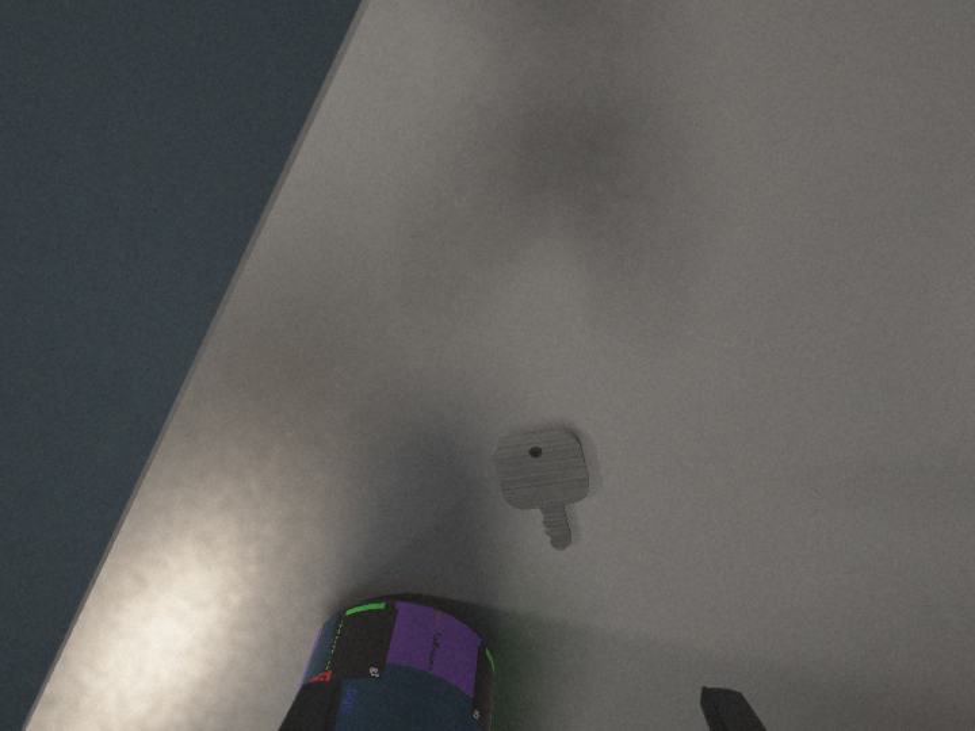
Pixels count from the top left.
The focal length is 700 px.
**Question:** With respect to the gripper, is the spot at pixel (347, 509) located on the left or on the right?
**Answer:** Left

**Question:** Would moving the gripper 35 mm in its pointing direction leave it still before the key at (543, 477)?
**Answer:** Yes

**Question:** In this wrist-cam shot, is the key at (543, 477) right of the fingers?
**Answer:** Yes

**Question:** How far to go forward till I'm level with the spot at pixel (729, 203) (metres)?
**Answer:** 0.061 m

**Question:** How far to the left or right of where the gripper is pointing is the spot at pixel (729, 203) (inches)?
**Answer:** 2.0 in right

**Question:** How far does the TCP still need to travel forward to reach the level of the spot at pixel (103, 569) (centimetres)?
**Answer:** 10.5 cm

